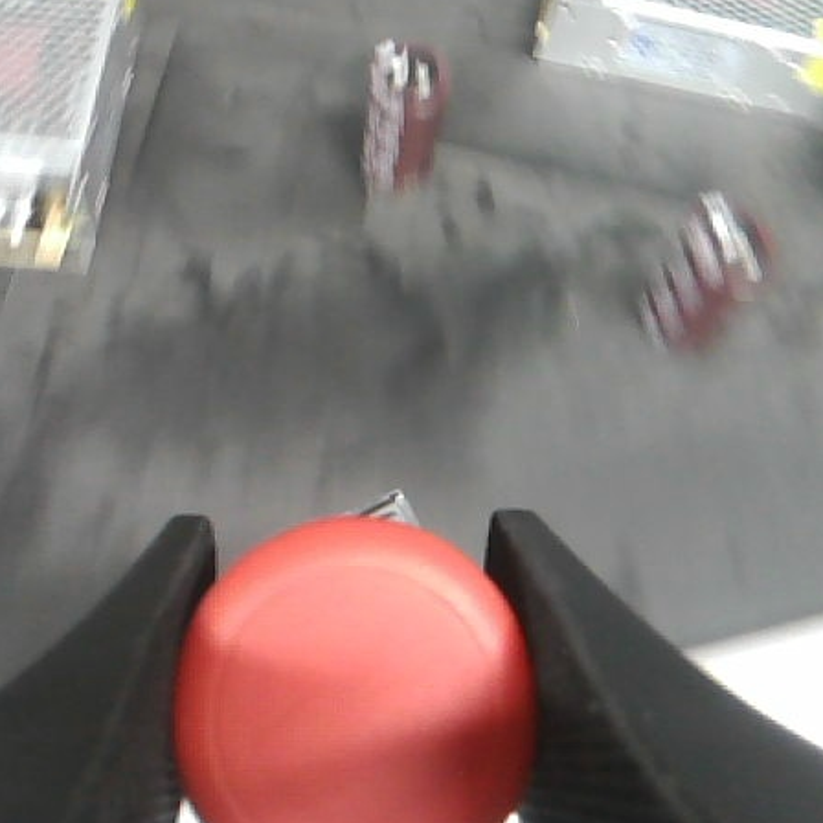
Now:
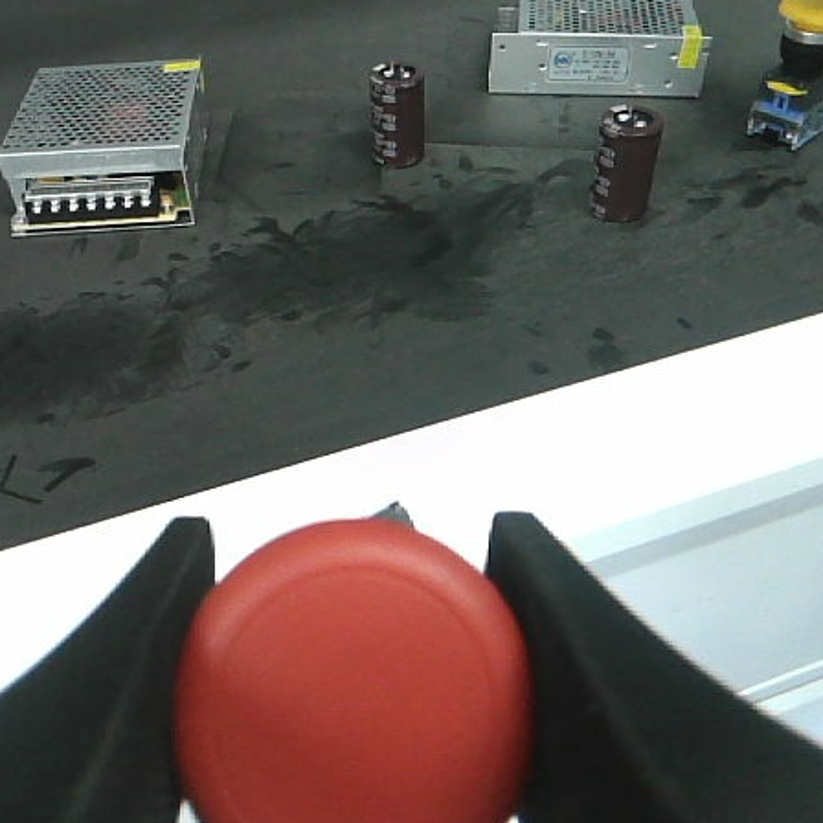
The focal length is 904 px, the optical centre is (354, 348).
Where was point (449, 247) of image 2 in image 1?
[440, 352]
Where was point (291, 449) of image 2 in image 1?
hidden
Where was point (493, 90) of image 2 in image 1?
[539, 56]
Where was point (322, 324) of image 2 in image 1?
[248, 476]
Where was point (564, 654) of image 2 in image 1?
on the gripper
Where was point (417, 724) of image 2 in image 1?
moved
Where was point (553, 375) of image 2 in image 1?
hidden
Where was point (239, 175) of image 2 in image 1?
[171, 160]
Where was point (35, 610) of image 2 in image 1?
out of view
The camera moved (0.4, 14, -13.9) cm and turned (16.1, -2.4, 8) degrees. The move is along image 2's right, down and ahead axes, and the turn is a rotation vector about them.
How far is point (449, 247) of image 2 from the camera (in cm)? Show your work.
Same point in image 1: (440, 352)
Lens distortion: small
Corrected for the turn = (440, 352) rotated by (-16.1, 2.4, -8) degrees = (501, 597)
Disparity in y = 597 - 247 = 350 px
Pixels from centre = 597 - 348 = 249 px
Depth = (focal length * move down - pixels from centre * move ahead) / disparity = (904 * 14 - 249 * (-13.9)) / 350 = (12656 - (-3461.1)) / 350 = 16117.1 / 350 = 46.0 cm
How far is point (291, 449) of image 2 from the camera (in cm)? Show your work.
Same point in image 1: hidden, so can't triangulate
Depth by eye ~ 36.1 cm
